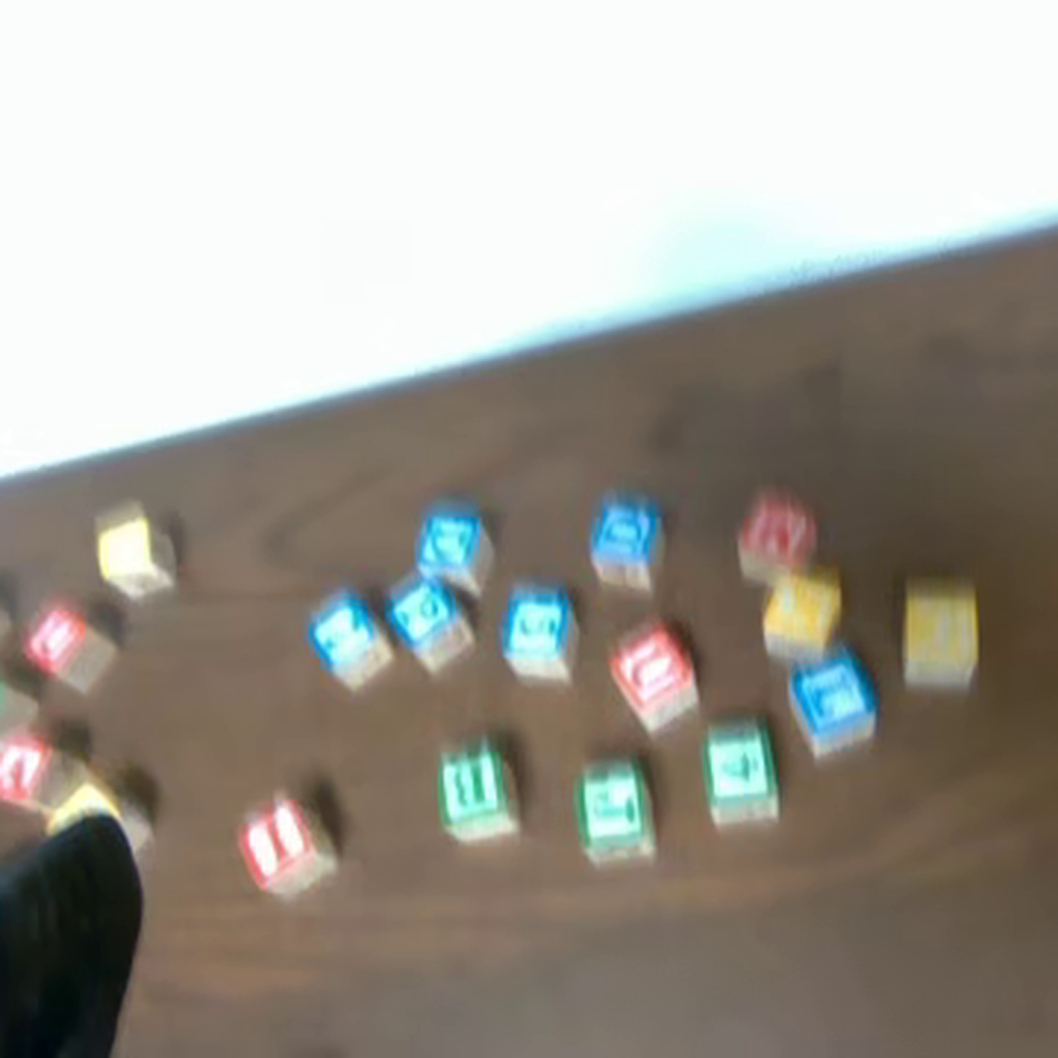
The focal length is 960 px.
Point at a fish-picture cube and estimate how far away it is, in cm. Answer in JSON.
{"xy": [345, 633], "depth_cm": 49.4}
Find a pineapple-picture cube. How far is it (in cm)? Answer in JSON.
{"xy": [474, 774], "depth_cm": 44.1}
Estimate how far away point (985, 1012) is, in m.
0.38
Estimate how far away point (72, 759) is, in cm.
50.7
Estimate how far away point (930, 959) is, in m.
0.40
